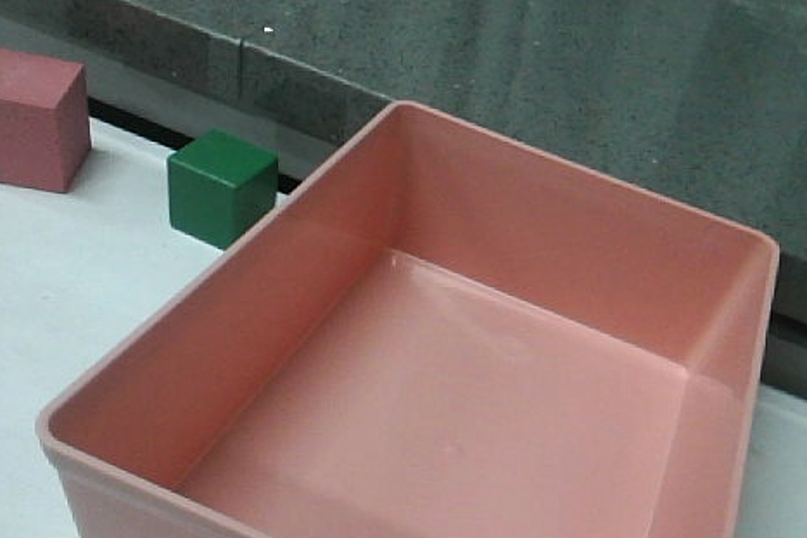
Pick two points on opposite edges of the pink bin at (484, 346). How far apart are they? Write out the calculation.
Real span ≈ 25.7 cm
Opposite edges: (107, 357), (741, 459)
Span in pixels = √((741 - 107)² + (459 - 357)²) = 642 px
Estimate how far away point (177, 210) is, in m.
0.53
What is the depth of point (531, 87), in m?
0.58
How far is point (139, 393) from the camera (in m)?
0.34
